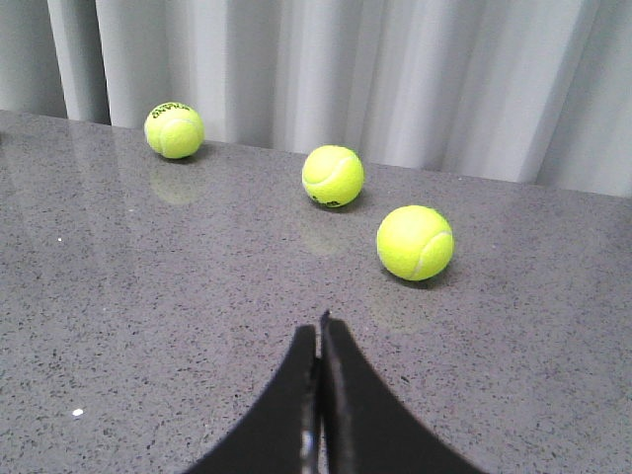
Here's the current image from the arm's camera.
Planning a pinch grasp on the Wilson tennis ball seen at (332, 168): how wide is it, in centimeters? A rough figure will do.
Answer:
7 centimeters.
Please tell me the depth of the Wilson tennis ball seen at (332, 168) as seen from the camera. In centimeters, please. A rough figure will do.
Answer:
50 centimeters.
